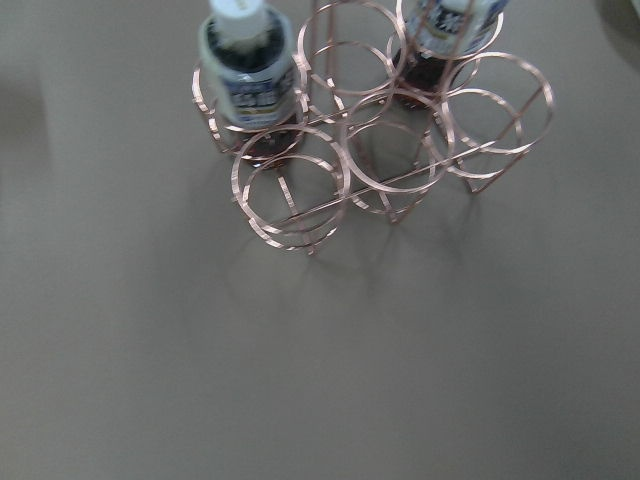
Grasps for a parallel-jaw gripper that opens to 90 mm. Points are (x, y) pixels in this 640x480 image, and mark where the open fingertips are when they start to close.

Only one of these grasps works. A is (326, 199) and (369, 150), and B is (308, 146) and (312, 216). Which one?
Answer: A

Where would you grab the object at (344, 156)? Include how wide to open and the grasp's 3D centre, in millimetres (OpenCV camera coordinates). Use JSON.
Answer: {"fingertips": [[331, 189], [362, 158]], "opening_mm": 44, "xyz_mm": [26, -67, 453]}

